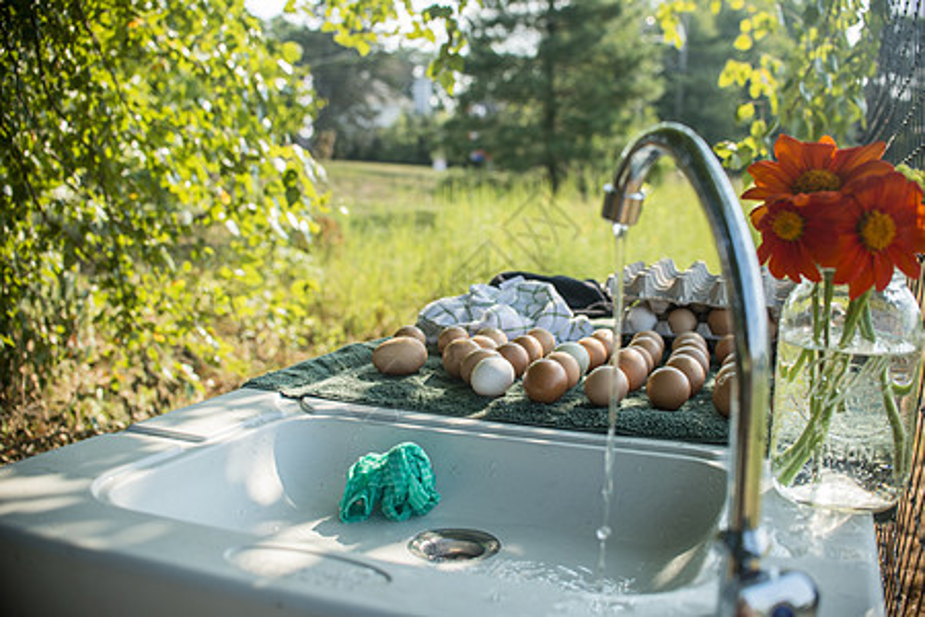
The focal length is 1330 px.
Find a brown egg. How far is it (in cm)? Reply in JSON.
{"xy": [399, 356], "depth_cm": 151.0}
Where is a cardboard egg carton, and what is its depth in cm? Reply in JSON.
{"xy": [687, 291], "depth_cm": 163.9}
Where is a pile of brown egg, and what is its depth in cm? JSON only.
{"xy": [570, 363], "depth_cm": 144.7}
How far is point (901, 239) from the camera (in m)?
1.09
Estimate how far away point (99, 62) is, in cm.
191.0
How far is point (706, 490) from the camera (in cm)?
125.1
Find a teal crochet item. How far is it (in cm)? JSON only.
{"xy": [389, 484], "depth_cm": 127.6}
